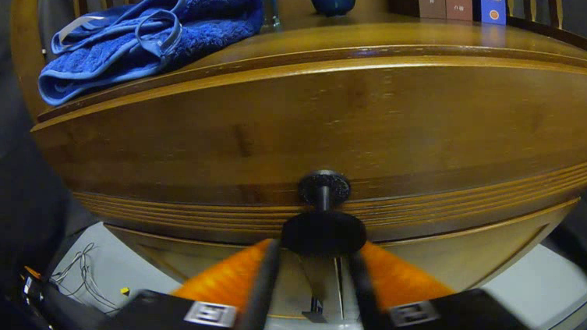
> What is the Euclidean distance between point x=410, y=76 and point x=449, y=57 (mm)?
approx. 24 millimetres
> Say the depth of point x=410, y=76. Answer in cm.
approx. 8.0 centimetres
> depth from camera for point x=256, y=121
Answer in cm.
approx. 10.1 centimetres
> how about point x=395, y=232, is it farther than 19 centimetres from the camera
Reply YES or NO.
NO
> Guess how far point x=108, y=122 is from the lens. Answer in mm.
approx. 115 millimetres
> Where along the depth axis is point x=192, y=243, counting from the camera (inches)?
approx. 6.8 inches
